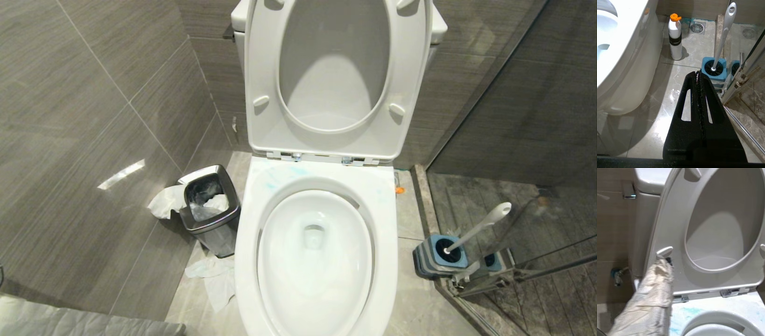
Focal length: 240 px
Give me the depth of the cleaner seen at (685, 314). (in centimetres) Round it. Answer in JSON.
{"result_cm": 64}
Tell me how far it is between the surface at (709, 269) and the raised seat seen at (719, 211). (in centimetres) Round it. Answer in JSON.
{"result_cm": 16}
Any idea how far the surface at (613, 261) is from the cleaner seen at (685, 314) (centimetres)? Round it. Answer in JSON.
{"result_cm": 47}
distance camera the raised seat seen at (719, 211)
(in centimetres) Round it. Answer in JSON.
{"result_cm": 61}
Say which is nearer to the lens: the surface at (709, 269) or the surface at (613, 261). Answer in JSON.
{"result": "surface at (709, 269)"}
What is the Euclidean distance between the surface at (686, 330) and the surface at (691, 259) (centimetres)? Round it. Answer in JSON.
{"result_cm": 19}
